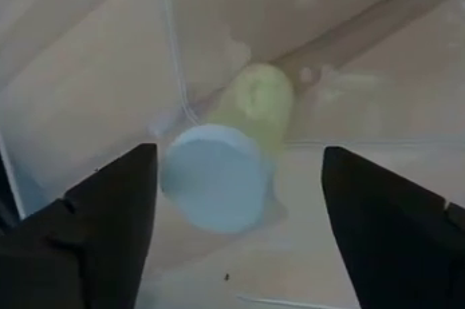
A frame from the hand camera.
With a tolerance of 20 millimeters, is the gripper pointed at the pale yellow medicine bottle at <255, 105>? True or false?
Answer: true
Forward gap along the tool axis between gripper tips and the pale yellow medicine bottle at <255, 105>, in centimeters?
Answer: approximately 2.6 centimeters
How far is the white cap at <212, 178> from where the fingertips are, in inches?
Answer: approximately 0.4 inches
